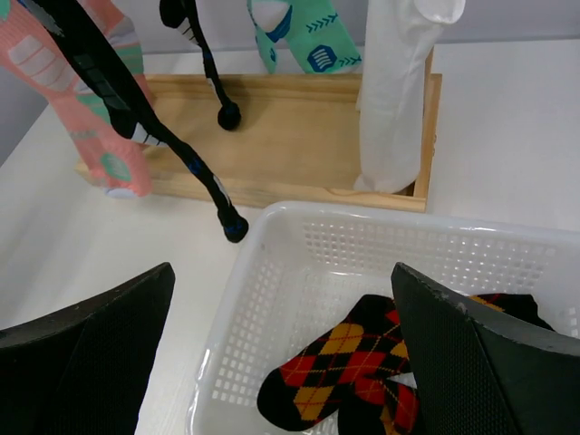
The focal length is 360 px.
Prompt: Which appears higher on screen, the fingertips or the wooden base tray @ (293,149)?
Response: The wooden base tray @ (293,149) is higher in the camera image.

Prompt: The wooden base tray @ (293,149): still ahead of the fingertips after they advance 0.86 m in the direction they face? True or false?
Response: false

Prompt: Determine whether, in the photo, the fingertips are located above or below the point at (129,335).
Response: In the photo, the fingertips are above the point at (129,335).

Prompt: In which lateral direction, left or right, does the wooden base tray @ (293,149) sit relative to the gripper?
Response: It's right for the wooden base tray @ (293,149).

